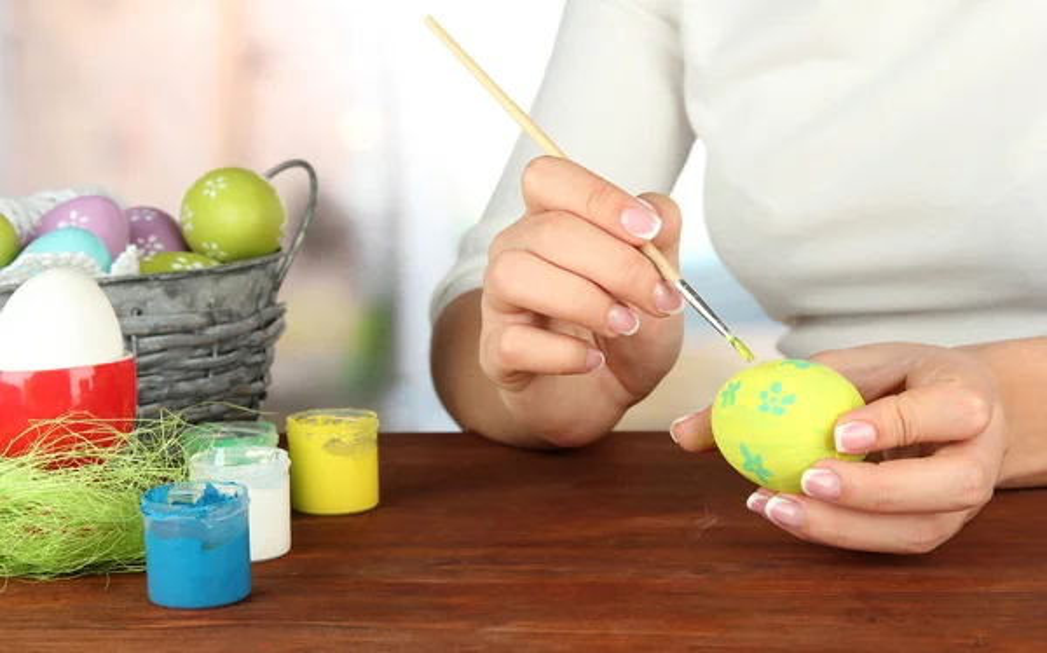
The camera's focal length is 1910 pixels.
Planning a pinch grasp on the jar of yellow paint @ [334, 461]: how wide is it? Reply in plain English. To grasp the jar of yellow paint @ [334, 461], the gripper must open about 3.3 centimetres.
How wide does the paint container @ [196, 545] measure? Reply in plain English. A gripper closing on the paint container @ [196, 545] needs an opening of about 3.4 centimetres.
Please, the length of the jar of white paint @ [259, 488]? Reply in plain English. The longest visible dimension of the jar of white paint @ [259, 488] is 4.3 centimetres.
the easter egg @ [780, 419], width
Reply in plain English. Side to side, the width of the easter egg @ [780, 419] is about 3.9 centimetres.
